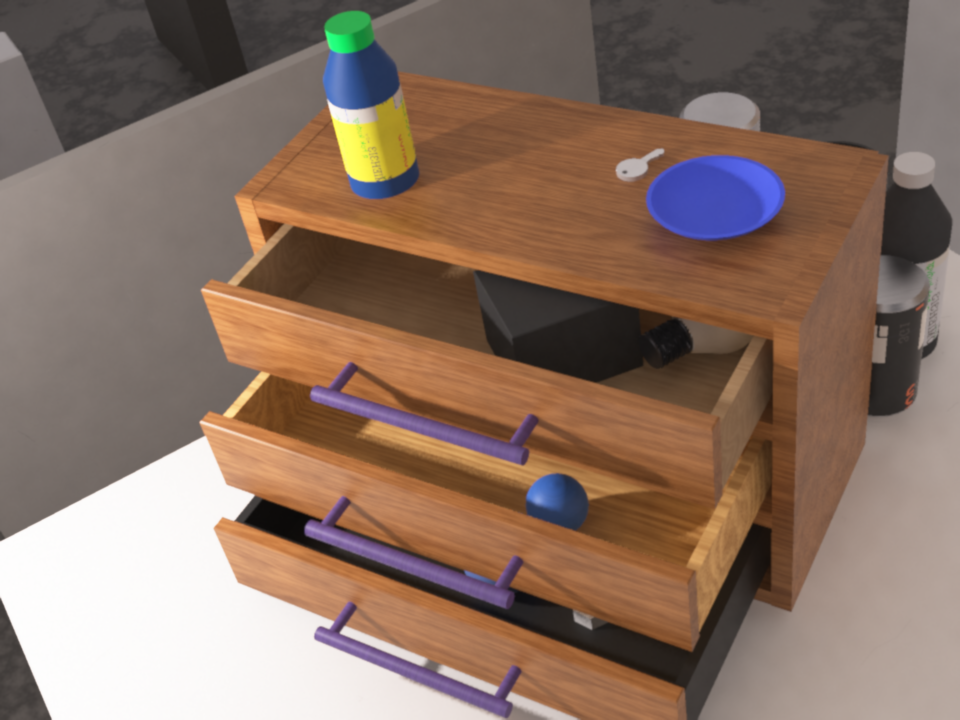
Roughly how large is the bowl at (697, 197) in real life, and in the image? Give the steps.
True size ≈ 8.6 cm
Edges: (646, 197), (784, 197)
Apparent size = 784 - 646 = 138 px
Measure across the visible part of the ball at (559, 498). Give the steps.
True size ≈ 4.0 cm
Edges: (530, 489), (588, 508)
Apparent size = sqrt((588 - 530)^2 + (508 - 489)^2) = 61 px
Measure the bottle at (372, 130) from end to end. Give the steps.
True size ≈ 12.8 cm
Edges: (346, 12), (387, 197)
Apparent size = sqrt((387 - 346)^2 + (197 - 12)^2) = 189 px
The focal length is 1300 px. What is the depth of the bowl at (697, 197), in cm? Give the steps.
Depth = focal length * true size / apparent size = 1300 * 8.6 / 138 = 81.0 cm
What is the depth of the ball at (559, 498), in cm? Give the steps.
Depth = focal length * true size / apparent size = 1300 * 4.0 / 61 = 85.2 cm
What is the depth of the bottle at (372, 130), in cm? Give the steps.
Depth = focal length * true size / apparent size = 1300 * 12.8 / 189 = 88.0 cm
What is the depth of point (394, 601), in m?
0.896
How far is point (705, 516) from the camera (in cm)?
87.5
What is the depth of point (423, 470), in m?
0.943
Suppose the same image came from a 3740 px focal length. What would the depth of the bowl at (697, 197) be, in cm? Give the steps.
Depth = focal length * true size / apparent size = 3740 * 8.6 / 138 = 233.1 cm
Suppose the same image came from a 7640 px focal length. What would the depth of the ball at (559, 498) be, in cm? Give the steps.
Depth = focal length * true size / apparent size = 7640 * 4.0 / 61 = 501.0 cm
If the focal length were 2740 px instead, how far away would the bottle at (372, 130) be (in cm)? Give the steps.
Depth = focal length * true size / apparent size = 2740 * 12.8 / 189 = 185.6 cm
